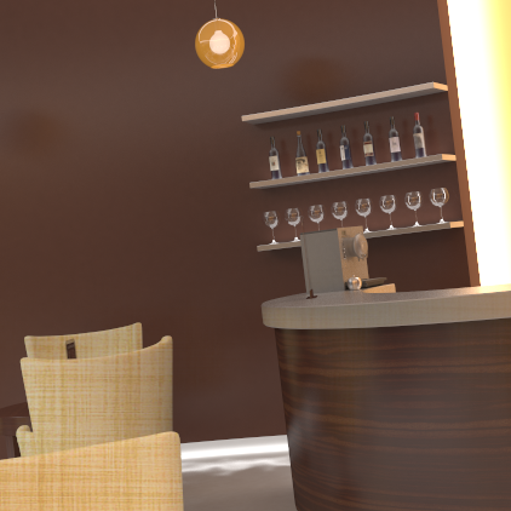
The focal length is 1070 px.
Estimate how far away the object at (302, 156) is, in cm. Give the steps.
Opposite edges: (297, 130), (303, 174)
Physical size ≈ 29.7 cm
Size in the image = sqrt((303 - 297)^2 + (174 - 130)^2) = 44 px
Depth = focal length * physical size / size in the image = 1070 * 29.7 / 44 = 722.2 cm
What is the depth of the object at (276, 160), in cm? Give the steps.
Opposite edges: (270, 137), (277, 179)
Physical size ≈ 28.5 cm
Size in the image = sqrt((277 - 270)^2 + (179 - 137)^2) = 43 px
Depth = focal length * physical size / size in the image = 1070 * 28.5 / 43 = 709.2 cm
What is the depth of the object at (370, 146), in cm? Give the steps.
Opposite edges: (365, 121), (371, 165)
Physical size ≈ 28.9 cm
Size in the image = sqrt((371 - 365)^2 + (165 - 121)^2) = 44 px
Depth = focal length * physical size / size in the image = 1070 * 28.9 / 44 = 702.8 cm
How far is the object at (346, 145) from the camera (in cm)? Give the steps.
Opposite edges: (342, 126), (347, 169)
Physical size ≈ 28.4 cm
Size in the image = sqrt((347 - 342)^2 + (169 - 126)^2) = 43 px
Depth = focal length * physical size / size in the image = 1070 * 28.4 / 43 = 706.7 cm
